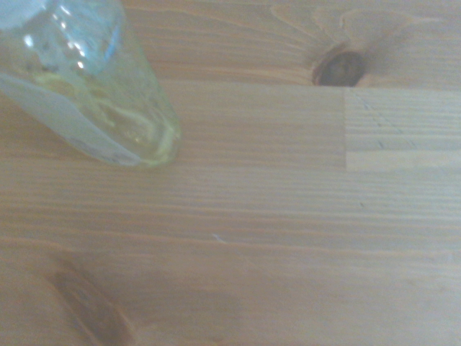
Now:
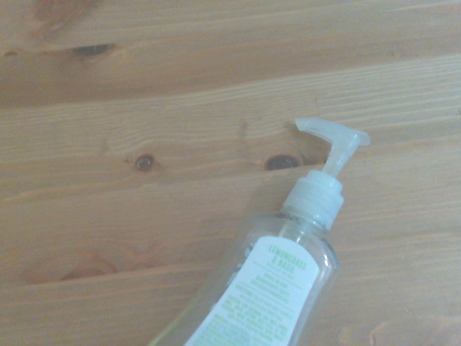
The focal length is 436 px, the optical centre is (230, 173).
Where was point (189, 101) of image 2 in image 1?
out of view
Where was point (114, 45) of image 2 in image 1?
out of view
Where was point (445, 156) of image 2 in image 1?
out of view
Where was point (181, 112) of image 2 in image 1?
out of view
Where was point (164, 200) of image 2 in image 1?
out of view
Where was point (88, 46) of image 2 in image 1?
out of view
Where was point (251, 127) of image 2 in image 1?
out of view
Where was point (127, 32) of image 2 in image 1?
out of view
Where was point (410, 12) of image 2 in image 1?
out of view
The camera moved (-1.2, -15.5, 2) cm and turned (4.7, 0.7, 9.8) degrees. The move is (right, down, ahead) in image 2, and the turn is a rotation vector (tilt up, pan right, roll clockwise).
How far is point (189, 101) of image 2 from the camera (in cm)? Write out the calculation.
Match in image 1: out of view, so can't triangulate
Depth ~ 28.0 cm
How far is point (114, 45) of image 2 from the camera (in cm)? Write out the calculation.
Match in image 1: out of view, so can't triangulate
Depth ~ 29.0 cm
